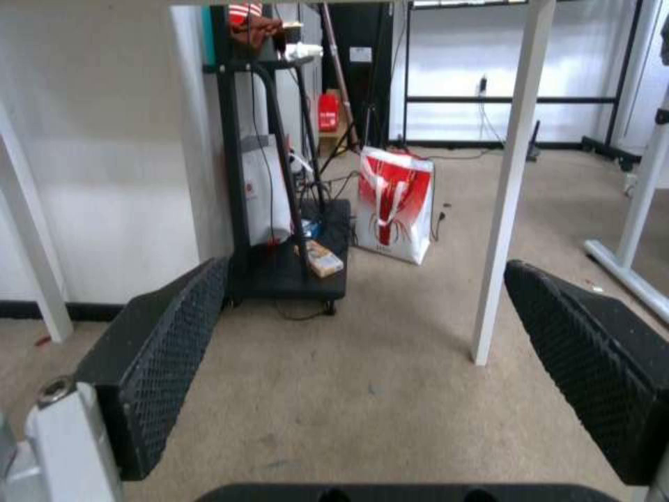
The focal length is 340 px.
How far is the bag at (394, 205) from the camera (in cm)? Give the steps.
Actual size: about 28.2 cm
Edge pixels: (358, 203), (430, 208)
Apparent size = sqrt((430 - 358)^2 + (208 - 203)^2) = 72 px
Depth = focal length * actual size / apparent size = 340 * 28.2 / 72 = 133.2 cm
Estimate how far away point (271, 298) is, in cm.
106.3
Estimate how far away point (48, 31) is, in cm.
79.4
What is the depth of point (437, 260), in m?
1.355
